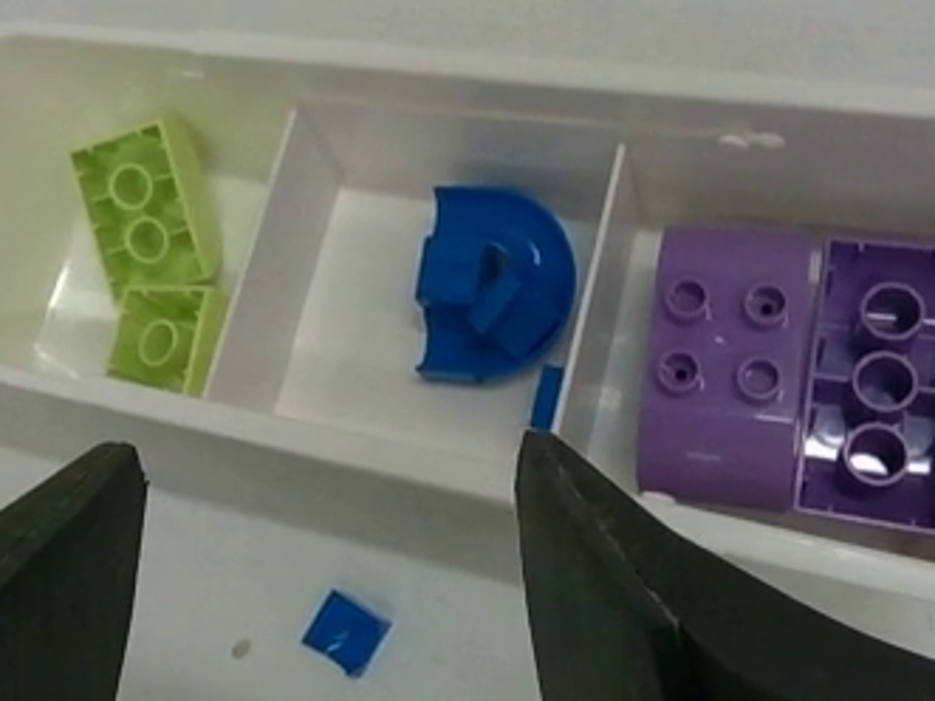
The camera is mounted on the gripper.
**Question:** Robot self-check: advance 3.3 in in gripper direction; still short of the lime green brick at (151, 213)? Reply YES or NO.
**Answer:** YES.

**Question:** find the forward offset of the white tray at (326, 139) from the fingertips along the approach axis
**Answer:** 15.3 cm.

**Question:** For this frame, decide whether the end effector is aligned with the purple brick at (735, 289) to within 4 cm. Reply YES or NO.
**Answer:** NO.

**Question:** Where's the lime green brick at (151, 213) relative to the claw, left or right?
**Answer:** Left.

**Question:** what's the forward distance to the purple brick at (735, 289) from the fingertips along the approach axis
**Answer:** 7.5 cm.

